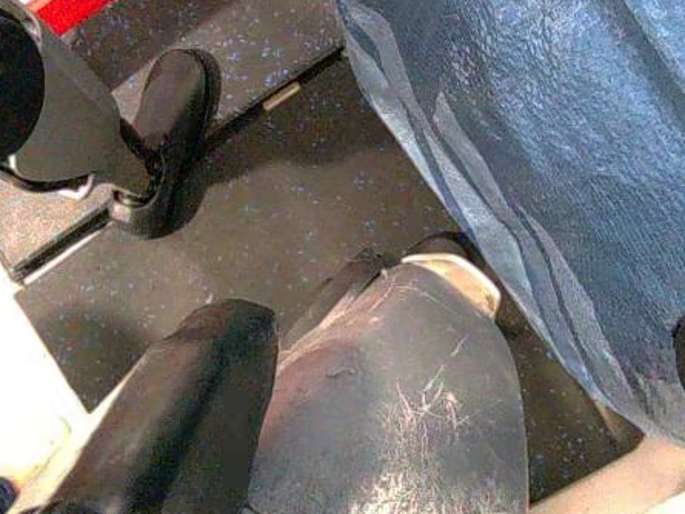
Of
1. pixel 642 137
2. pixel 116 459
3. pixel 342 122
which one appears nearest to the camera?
pixel 116 459

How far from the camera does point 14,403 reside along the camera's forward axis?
76.8 cm

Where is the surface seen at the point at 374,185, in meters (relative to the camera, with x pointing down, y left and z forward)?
(-0.072, -0.033, 0.630)

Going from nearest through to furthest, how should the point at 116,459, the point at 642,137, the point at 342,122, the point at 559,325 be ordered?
the point at 116,459, the point at 642,137, the point at 559,325, the point at 342,122

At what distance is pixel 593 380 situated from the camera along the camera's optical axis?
318 millimetres

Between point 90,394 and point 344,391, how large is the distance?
2.249 ft

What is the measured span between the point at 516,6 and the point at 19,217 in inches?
27.26

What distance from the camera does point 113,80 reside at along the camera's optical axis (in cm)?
69.3

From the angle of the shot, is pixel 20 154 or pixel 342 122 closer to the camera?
pixel 20 154

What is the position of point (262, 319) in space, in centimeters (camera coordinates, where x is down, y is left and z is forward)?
(0.9, 1.2, 9.5)

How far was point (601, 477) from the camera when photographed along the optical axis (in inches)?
23.02

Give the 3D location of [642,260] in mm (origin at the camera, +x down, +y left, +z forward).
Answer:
(1, -87, 174)

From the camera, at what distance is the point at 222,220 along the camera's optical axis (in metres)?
0.674

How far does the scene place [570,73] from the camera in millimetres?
153

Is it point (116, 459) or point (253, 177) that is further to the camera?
point (253, 177)

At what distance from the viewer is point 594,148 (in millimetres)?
162

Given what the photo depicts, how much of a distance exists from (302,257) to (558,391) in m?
0.296

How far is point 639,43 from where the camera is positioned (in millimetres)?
121

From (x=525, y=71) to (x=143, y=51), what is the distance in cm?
59.7

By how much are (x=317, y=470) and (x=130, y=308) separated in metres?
0.643

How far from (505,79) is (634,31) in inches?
2.69

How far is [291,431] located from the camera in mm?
113

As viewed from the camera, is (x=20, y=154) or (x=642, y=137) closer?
(x=642, y=137)
